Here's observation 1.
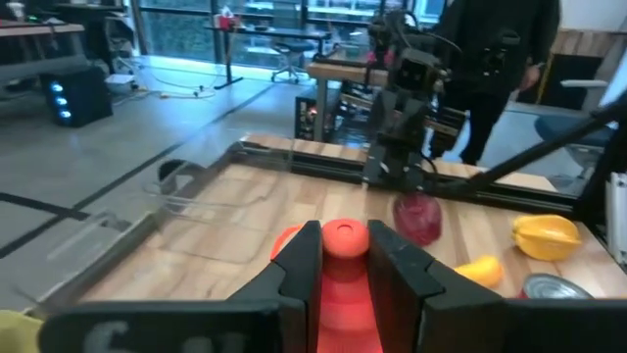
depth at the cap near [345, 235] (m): 0.10
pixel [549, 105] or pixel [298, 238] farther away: pixel [549, 105]
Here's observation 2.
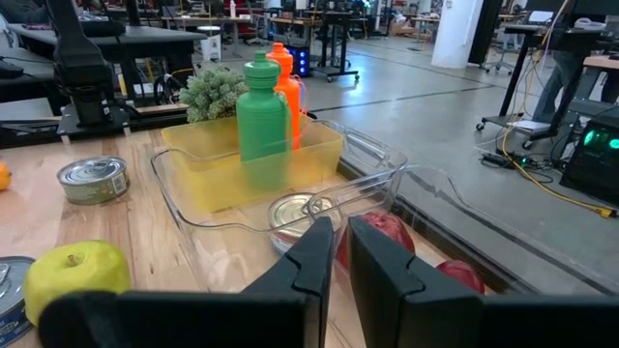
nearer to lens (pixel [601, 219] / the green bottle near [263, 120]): green bottle near [263, 120]
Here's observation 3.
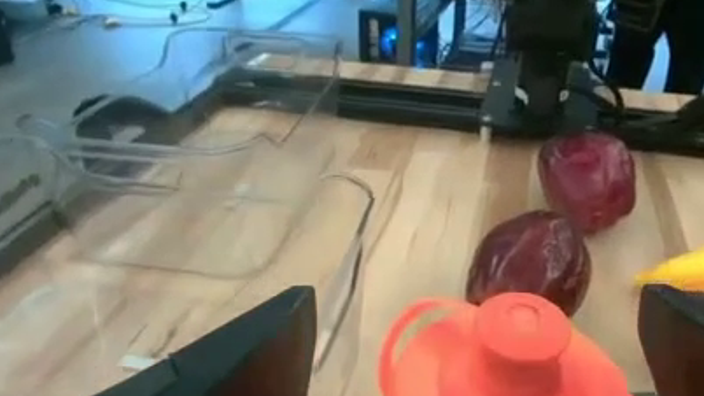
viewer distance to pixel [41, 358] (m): 0.36
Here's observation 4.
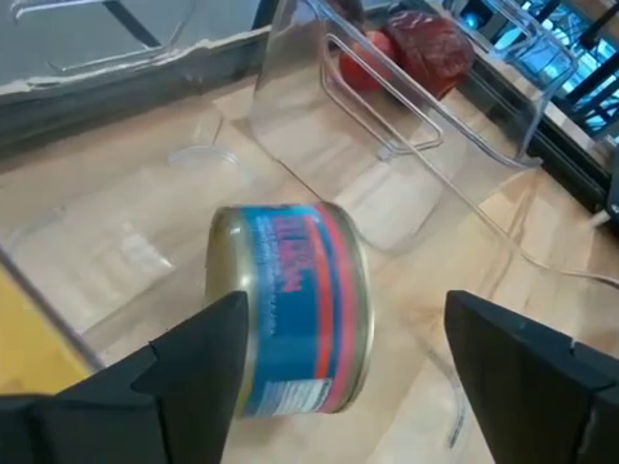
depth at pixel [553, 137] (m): 0.48
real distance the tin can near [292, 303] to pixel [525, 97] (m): 0.47
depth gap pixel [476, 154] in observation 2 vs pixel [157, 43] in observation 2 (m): 1.70
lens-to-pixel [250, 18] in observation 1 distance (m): 4.35
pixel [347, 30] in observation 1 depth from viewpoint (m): 4.22
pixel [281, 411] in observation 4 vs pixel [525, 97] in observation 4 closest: pixel [281, 411] in observation 4
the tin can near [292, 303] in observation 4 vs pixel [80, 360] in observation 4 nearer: tin can near [292, 303] in observation 4
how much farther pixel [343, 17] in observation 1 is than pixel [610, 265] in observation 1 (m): 3.67
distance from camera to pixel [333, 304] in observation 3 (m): 0.39
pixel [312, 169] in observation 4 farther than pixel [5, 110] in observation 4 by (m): 0.09
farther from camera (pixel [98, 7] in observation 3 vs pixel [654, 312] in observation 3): pixel [98, 7] in observation 3
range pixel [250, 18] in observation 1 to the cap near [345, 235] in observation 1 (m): 4.89
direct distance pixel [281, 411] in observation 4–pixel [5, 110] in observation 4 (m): 0.19
